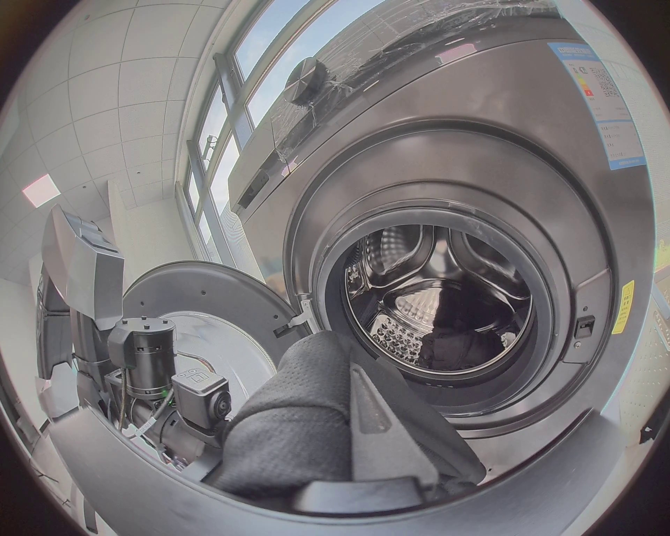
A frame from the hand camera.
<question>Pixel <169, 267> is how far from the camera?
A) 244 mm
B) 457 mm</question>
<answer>A) 244 mm</answer>
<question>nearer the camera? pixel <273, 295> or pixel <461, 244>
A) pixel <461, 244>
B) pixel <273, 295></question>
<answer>B) pixel <273, 295></answer>
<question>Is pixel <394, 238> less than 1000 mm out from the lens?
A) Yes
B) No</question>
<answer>A) Yes</answer>
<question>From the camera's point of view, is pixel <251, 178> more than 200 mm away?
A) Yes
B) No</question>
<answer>A) Yes</answer>
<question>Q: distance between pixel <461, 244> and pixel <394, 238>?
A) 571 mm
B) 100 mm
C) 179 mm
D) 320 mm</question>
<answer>C) 179 mm</answer>
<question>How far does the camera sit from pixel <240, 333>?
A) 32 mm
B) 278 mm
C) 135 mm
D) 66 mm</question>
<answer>B) 278 mm</answer>
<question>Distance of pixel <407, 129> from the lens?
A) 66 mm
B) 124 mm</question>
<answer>B) 124 mm</answer>
